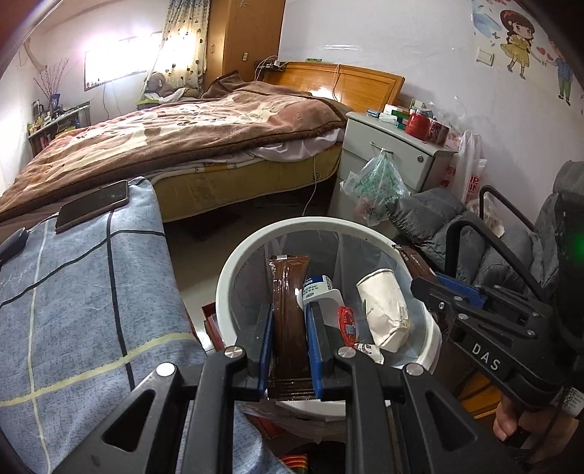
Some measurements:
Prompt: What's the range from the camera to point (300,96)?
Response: Approximately 41.4 inches.

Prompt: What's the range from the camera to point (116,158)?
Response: Approximately 21.9 inches.

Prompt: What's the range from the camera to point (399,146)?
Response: Approximately 24.9 inches.

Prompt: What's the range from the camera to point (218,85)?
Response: Approximately 60.1 inches.

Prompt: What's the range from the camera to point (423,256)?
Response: Approximately 17.2 inches.

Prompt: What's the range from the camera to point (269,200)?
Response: Approximately 46.2 inches.

